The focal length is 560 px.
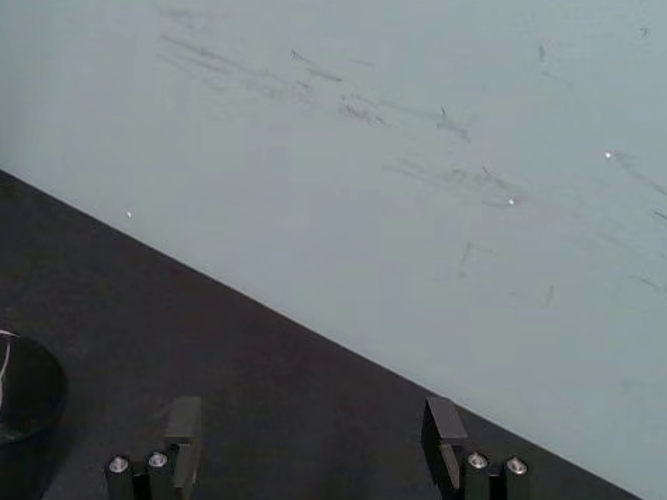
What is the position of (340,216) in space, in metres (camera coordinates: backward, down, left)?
(-0.412, -0.024, -0.005)

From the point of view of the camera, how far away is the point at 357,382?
407 millimetres

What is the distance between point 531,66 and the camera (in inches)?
13.72

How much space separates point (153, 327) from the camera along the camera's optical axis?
36.7 centimetres

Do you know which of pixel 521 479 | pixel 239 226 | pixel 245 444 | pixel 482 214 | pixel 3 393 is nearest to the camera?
pixel 521 479

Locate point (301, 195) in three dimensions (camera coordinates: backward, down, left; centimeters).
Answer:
(-41.3, -4.0, 2.5)

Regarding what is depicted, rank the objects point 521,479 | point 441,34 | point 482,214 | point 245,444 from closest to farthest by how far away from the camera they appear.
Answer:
point 521,479 < point 245,444 < point 441,34 < point 482,214

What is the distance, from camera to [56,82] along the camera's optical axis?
0.426 m

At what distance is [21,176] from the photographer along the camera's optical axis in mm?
463

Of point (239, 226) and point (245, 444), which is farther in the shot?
point (239, 226)

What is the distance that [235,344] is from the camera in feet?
1.272

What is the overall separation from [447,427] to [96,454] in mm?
189

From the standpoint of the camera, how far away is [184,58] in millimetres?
396

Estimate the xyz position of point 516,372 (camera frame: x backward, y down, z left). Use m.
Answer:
(-0.423, 0.092, -0.136)

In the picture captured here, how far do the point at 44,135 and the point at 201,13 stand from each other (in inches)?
6.98

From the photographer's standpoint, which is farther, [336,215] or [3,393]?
[336,215]

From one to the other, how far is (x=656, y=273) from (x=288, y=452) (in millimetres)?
265

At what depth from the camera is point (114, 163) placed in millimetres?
439

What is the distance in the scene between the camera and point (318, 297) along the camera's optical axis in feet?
1.437

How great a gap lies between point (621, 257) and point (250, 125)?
26.9 centimetres

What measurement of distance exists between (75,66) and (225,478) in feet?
1.080

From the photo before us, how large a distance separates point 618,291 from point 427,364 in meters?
0.143

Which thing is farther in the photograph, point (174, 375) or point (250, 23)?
point (250, 23)
